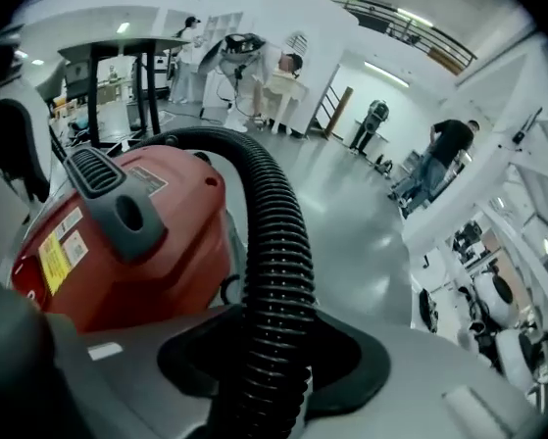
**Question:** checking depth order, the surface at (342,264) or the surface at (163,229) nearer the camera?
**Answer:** The surface at (163,229)

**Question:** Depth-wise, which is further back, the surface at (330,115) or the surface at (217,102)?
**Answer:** The surface at (330,115)

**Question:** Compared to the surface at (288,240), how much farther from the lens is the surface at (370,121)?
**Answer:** Approx. 261 cm

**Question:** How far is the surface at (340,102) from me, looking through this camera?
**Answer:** Approx. 270 cm

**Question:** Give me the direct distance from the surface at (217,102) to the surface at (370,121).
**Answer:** Approx. 320 cm

